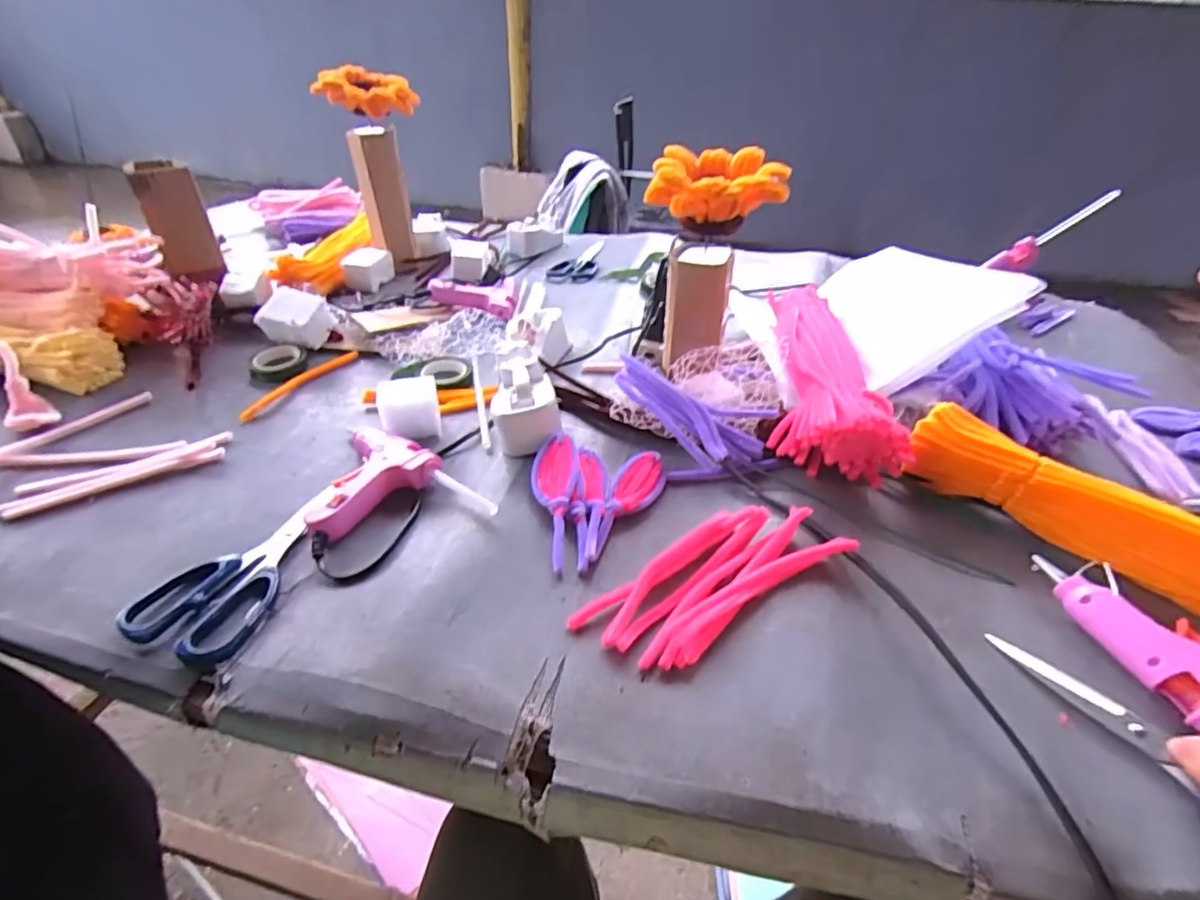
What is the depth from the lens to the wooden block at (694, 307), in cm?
55.0
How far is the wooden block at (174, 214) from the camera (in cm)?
66.3
